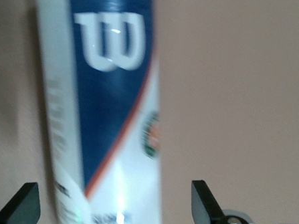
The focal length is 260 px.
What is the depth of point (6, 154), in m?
0.20
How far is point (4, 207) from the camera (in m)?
0.12
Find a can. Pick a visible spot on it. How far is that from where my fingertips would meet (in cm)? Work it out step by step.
Where the fingertips would meet: at (116, 187), depth ≈ 16.4 cm
Can: at (106, 133), depth ≈ 15.1 cm
Forward = object depth - fingertip depth = 15.1 - 16.4 = -1.3 cm
Right of the fingertips ≈ -0.5 cm
Down from the fingertips ≈ -3.6 cm
Total distance = sqrt(forward^2 + right^2 + down^2) = sqrt((-1.3)^2 + (-0.5)^2 + (-3.6)^2) = 3.9 cm
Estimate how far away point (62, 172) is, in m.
0.16
